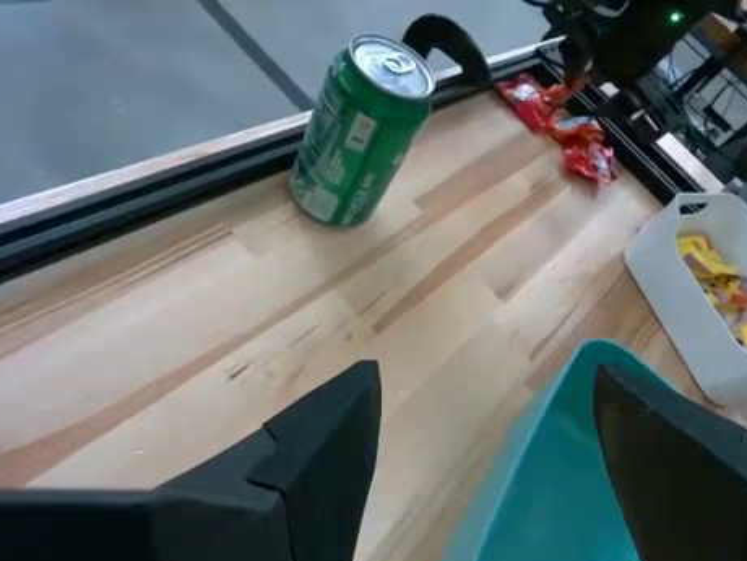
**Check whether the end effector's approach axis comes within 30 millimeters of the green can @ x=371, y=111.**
No

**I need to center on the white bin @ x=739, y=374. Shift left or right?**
Right, as far as I can tell.

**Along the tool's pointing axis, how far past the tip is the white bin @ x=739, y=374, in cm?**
Roughly 30.4 centimeters.

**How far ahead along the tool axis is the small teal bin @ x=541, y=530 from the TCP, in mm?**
Still 164 millimeters.

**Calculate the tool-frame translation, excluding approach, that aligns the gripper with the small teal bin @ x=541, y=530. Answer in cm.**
Move the gripper 5.0 centimeters right and 19.5 centimeters down.

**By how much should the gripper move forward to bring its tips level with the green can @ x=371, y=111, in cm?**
I'd say 22.2 centimeters.

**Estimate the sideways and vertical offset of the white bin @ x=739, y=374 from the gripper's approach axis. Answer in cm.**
The in-plane displacement from the gripper axis to the white bin @ x=739, y=374 amounts to 24.2 centimeters right and 16.1 centimeters down.

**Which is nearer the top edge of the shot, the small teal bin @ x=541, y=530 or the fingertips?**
The fingertips are nearer the top of the shot than the small teal bin @ x=541, y=530.

